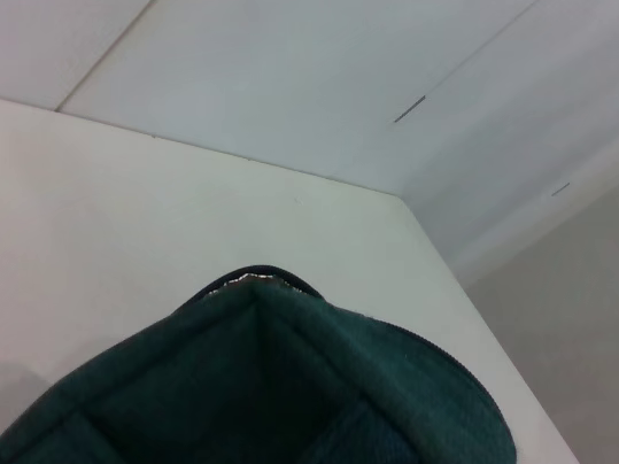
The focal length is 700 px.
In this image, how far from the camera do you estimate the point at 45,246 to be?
408mm

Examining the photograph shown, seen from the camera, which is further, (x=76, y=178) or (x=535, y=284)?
(x=535, y=284)

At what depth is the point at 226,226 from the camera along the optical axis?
0.58 metres

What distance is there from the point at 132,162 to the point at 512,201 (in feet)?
2.95

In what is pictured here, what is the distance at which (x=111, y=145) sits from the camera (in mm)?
525

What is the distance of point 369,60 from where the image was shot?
0.63m

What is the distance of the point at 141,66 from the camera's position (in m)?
0.49

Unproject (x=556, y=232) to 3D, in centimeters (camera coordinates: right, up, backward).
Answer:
(59.0, -0.1, -168.7)

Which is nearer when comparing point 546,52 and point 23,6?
point 23,6

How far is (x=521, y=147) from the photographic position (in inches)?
41.02

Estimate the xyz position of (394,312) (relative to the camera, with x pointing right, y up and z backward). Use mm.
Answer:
(89, -85, -738)

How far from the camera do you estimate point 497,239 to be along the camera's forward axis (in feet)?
4.89

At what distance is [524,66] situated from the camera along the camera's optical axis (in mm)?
792

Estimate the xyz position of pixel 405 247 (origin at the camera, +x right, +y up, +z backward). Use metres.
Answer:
(0.122, -0.020, -0.887)

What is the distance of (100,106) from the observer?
51.2 cm

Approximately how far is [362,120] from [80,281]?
1.279 ft

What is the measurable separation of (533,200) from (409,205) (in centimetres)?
41.8

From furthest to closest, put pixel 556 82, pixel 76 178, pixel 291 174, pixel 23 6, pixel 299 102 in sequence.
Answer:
pixel 556 82 → pixel 291 174 → pixel 299 102 → pixel 76 178 → pixel 23 6

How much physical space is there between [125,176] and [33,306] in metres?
0.16

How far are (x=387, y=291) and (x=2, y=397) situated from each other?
48.8 centimetres

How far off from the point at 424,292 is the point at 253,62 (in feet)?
1.31

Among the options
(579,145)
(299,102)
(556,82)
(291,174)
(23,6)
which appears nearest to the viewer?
(23,6)
